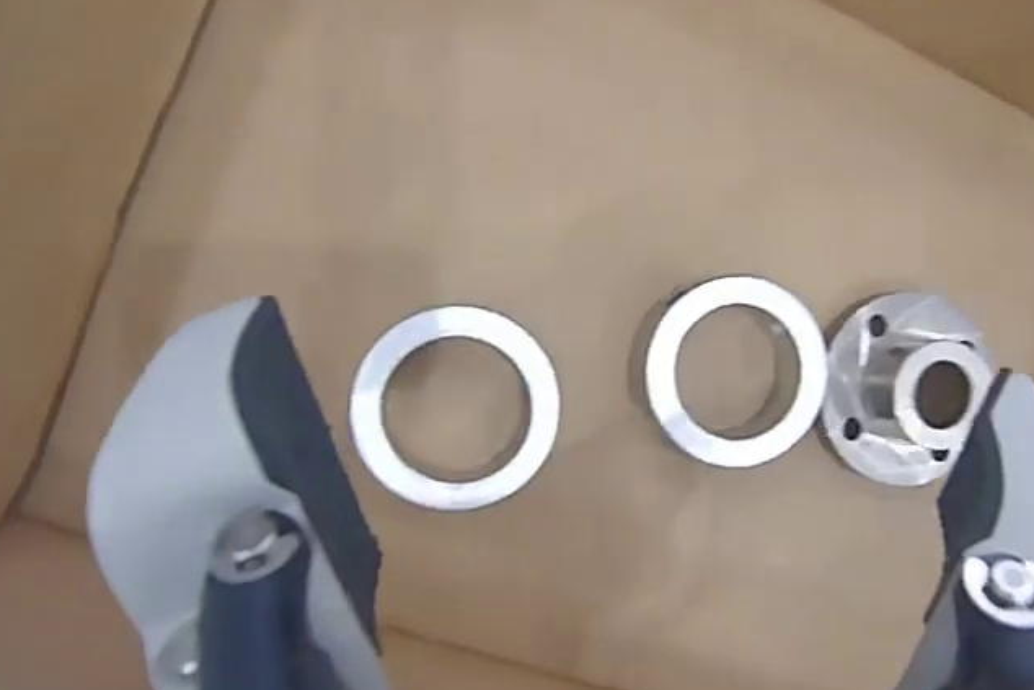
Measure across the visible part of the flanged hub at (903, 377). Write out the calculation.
Physical size ≈ 5.5 cm
Edge pixels: (856, 471), (942, 301)
Apparent size = √((942 - 856)² + (471 - 301)²) = 191 px
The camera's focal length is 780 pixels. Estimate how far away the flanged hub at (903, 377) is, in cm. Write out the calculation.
Depth = focal length · physical size / apparent size = 780 · 5.5 / 191 = 22.5 cm
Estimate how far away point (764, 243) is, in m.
0.218
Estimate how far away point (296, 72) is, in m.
0.187
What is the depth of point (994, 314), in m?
0.235
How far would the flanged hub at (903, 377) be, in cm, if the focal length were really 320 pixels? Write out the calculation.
Depth = focal length · physical size / apparent size = 320 · 5.5 / 191 = 9.2 cm
